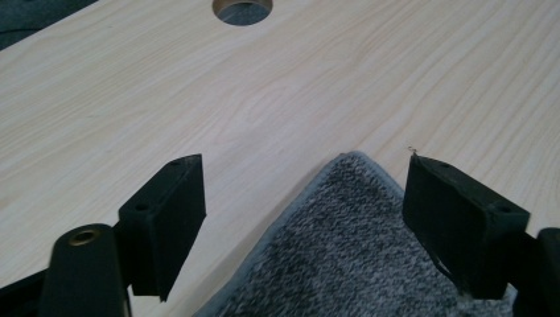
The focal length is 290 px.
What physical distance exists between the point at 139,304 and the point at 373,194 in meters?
0.136

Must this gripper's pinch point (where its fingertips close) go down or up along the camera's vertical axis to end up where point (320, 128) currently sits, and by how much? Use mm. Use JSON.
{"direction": "up", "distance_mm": 27}

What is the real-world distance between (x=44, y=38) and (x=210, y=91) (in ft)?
0.466

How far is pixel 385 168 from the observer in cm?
18.0

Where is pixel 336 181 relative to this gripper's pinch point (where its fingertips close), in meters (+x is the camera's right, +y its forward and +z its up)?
(0.024, 0.057, -0.006)

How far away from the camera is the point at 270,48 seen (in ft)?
0.720

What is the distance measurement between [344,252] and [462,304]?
6.1cm

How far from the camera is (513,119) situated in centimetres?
19.7

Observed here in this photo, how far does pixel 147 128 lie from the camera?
0.189 meters

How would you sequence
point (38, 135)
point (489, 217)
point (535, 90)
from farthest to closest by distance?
point (535, 90) > point (38, 135) > point (489, 217)

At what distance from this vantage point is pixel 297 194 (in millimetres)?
172

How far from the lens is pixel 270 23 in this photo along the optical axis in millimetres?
231

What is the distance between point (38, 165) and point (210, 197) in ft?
0.362

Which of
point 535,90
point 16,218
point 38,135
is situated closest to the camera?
point 16,218

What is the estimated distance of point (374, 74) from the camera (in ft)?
0.692

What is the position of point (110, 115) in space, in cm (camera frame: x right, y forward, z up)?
(-11.5, 19.2, 2.9)

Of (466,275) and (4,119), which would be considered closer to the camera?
(466,275)

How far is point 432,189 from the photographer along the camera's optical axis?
84 mm

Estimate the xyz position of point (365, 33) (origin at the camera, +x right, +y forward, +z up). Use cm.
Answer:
(6.8, 22.8, 10.0)

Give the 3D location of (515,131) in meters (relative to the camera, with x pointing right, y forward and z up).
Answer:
(0.160, 0.193, 0.019)

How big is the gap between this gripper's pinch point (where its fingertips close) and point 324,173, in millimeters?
63

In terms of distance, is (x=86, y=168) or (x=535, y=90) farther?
(x=535, y=90)

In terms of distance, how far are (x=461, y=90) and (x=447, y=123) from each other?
3.3cm

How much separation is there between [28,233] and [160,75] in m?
0.125

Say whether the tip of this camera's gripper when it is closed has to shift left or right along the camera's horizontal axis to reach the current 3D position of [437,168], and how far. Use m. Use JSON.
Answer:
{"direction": "right", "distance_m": 0.037}

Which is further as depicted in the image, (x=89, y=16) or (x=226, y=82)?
(x=89, y=16)

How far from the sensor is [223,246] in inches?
6.27
